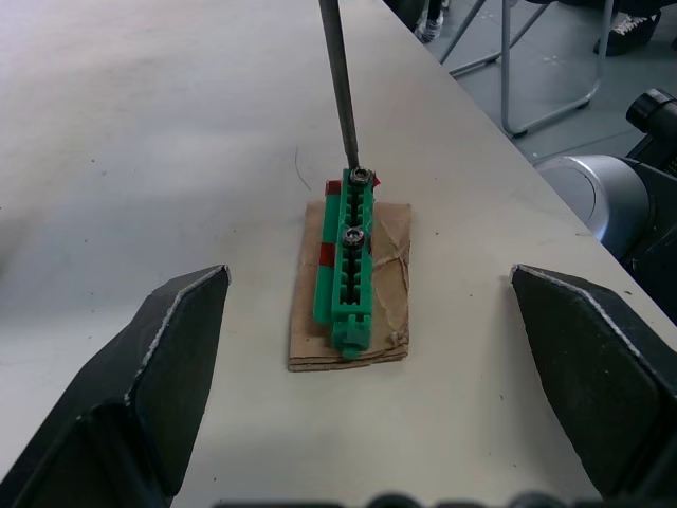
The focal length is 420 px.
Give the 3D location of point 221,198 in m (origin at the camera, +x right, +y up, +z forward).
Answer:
(-0.037, 0.017, 0.131)

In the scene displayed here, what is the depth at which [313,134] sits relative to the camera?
0.487 ft

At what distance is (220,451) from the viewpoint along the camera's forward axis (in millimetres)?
84

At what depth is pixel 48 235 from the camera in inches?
4.95

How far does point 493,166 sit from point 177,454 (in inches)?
4.57

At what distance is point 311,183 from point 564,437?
0.310 ft

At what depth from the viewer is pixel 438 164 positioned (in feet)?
0.439

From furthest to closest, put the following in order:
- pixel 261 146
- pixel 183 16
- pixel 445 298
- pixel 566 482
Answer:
pixel 183 16
pixel 261 146
pixel 445 298
pixel 566 482

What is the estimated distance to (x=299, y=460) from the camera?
8.2 cm

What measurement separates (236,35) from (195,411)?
0.188 meters

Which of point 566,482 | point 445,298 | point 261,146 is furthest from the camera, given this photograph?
point 261,146

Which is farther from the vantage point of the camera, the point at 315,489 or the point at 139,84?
the point at 139,84

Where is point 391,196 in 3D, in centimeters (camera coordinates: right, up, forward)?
(1.6, 1.7, 12.6)

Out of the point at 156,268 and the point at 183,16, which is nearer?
the point at 156,268

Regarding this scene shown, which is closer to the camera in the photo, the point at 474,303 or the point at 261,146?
the point at 474,303

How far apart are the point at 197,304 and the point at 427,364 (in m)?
0.051

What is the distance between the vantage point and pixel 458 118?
15.0cm

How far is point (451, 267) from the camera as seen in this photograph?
109 millimetres

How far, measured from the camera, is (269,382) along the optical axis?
9.3cm

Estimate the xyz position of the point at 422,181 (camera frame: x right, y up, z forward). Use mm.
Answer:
(26, 22, 130)

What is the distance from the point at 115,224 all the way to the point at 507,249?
11.4cm

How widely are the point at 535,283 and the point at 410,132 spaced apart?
74mm

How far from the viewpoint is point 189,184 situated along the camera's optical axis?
0.136 m
